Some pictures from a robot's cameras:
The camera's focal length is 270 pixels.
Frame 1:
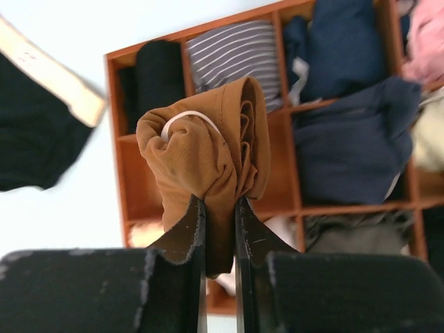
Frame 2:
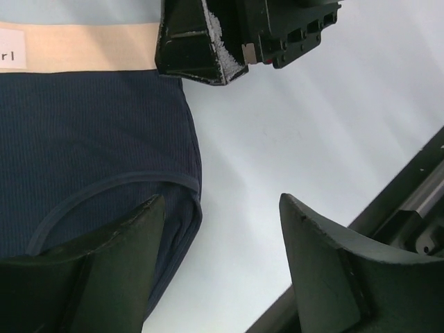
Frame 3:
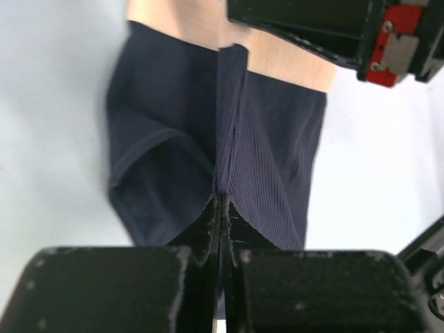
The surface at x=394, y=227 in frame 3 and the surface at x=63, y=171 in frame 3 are 33.9 cm apart.
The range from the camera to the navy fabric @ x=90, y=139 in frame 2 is 18.4 cm.
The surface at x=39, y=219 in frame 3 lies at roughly 16.2 cm from the camera.
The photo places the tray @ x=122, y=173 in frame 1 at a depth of 27.4 cm.
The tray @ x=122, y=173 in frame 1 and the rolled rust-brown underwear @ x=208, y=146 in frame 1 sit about 17.5 cm from each other.
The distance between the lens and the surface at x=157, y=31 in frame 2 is 20.4 cm.
